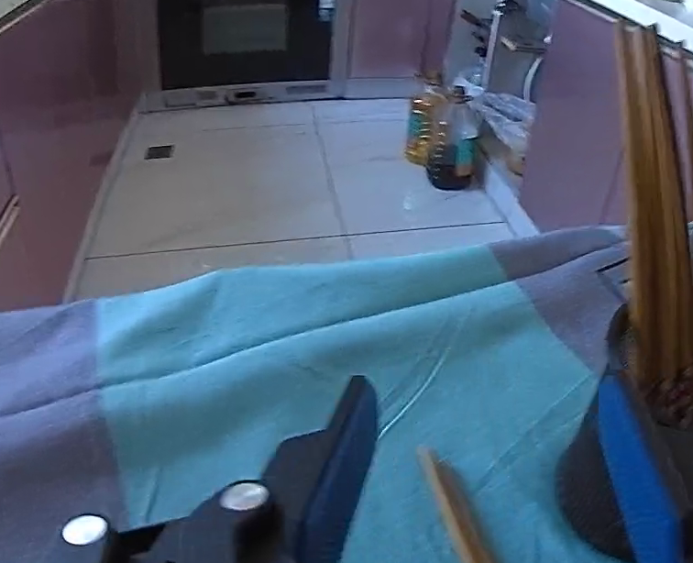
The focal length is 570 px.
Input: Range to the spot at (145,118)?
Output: 2.34 m.
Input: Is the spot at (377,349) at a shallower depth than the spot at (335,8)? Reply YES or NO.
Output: YES.
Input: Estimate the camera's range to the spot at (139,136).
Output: 2.21 m.
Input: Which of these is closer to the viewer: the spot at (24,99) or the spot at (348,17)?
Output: The spot at (24,99).
